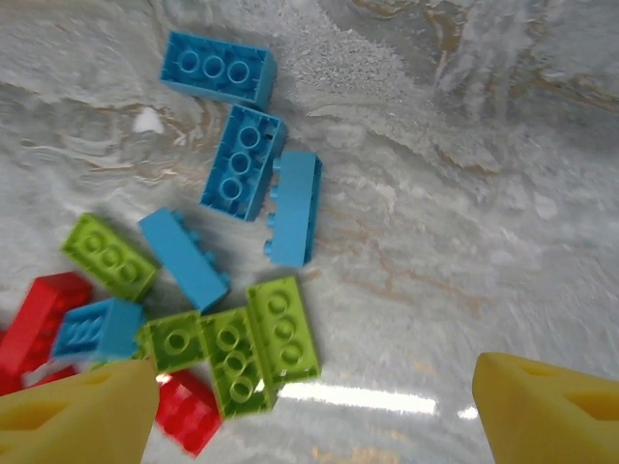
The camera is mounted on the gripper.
[request] How far must I push the gripper forward so the fingertips line up with the legos at pixel (242, 165)? Tell me briefly.
[reply] About 6.1 in.
[request] what's the in-plane offset to the legos at pixel (242, 165) from the tool tip's line
Tell me briefly.
[reply] Shift 1.7 in to the left and 0.4 in up.
